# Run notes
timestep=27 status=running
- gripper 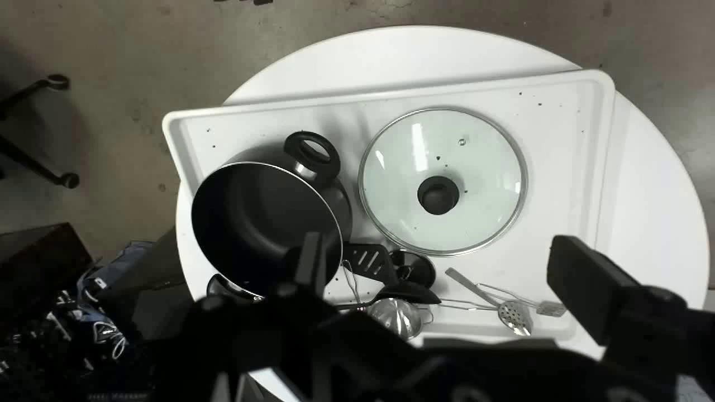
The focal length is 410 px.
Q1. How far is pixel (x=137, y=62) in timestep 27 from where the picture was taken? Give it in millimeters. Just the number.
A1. 1403

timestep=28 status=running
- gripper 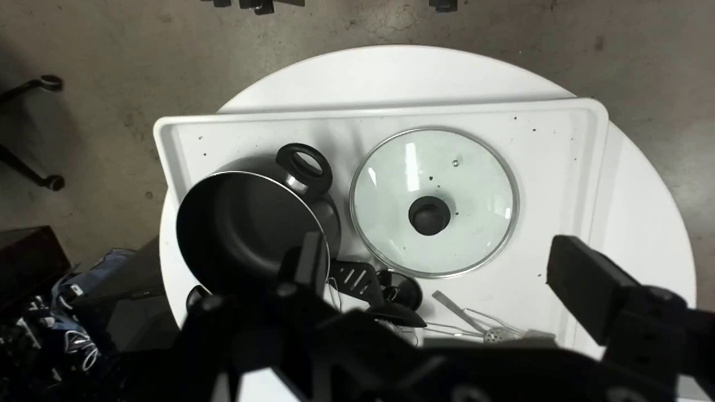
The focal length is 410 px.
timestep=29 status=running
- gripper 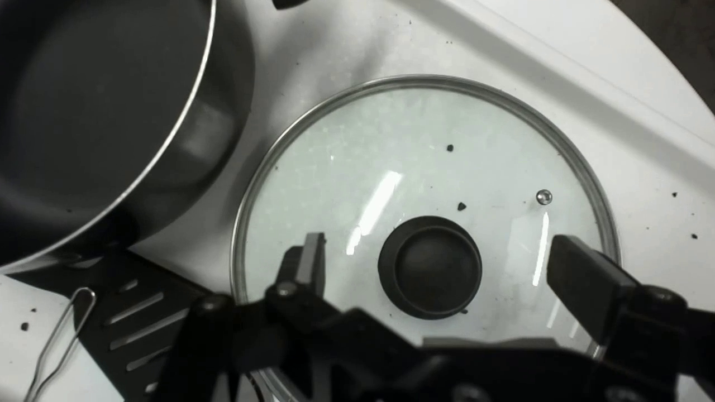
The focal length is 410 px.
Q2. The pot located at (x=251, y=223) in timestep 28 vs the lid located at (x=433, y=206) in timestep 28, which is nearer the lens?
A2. lid

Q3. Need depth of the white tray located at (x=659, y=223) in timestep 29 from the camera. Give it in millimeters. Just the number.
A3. 270

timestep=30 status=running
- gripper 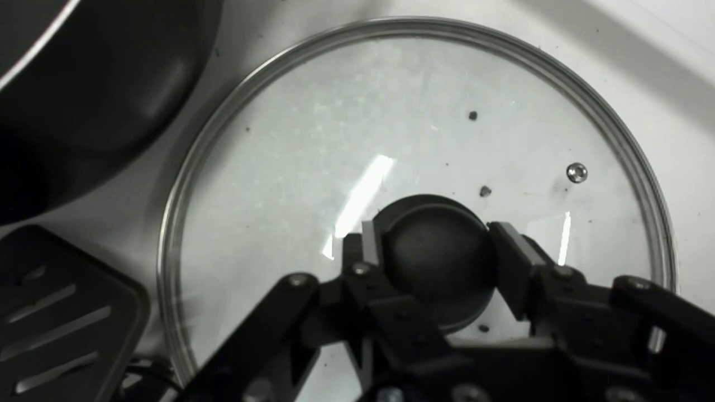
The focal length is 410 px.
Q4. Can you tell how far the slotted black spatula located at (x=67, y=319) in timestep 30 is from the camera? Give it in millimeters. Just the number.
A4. 178

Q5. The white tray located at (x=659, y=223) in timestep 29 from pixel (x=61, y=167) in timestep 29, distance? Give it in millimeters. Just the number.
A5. 408

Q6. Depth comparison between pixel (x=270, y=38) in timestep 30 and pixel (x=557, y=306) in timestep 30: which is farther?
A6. pixel (x=270, y=38) in timestep 30

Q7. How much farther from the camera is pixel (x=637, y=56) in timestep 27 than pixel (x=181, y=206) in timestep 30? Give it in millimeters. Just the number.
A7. 877

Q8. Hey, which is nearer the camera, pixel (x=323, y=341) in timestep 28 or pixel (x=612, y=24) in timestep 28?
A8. pixel (x=323, y=341) in timestep 28

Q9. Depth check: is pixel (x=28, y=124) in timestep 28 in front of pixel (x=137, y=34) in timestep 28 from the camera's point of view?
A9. No

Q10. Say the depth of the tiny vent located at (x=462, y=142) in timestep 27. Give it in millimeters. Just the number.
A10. 591

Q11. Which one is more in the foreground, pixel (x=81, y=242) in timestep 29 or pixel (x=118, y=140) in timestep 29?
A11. pixel (x=81, y=242) in timestep 29

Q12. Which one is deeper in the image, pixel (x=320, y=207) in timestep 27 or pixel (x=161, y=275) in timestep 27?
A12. pixel (x=161, y=275) in timestep 27

